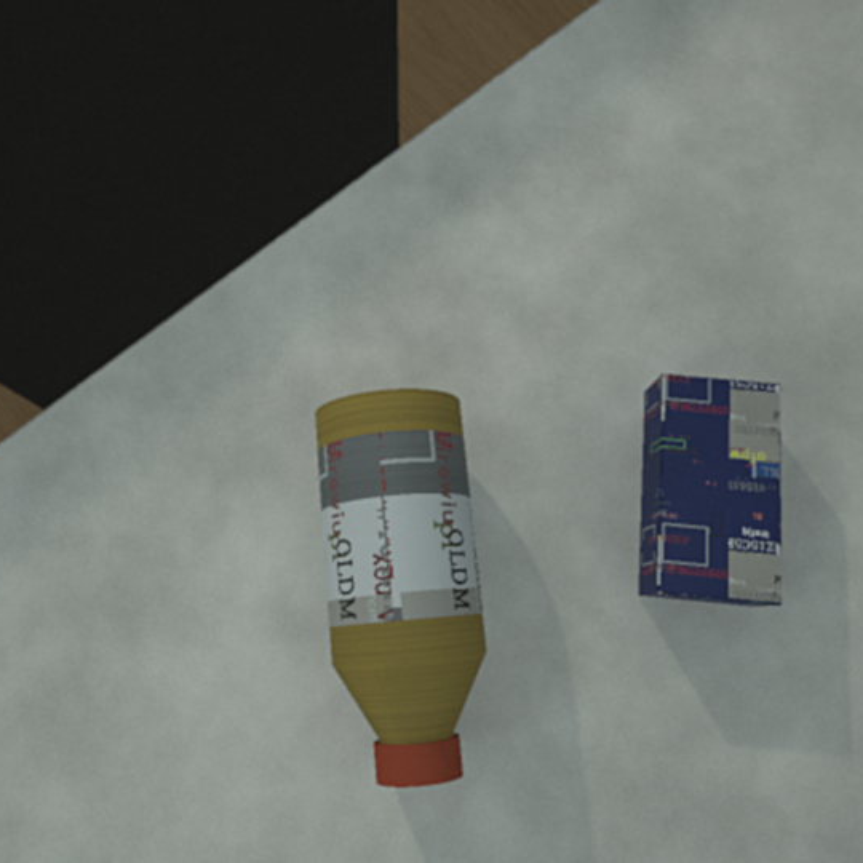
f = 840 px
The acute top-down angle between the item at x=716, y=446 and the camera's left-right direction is 85°.
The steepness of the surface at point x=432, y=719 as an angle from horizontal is 36°.
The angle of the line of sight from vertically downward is 13°.
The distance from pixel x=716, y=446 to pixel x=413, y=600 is 131 millimeters.
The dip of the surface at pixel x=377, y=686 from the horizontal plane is 40°.
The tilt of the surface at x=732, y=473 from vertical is 90°.
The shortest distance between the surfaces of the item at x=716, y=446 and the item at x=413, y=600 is 64 millimeters.
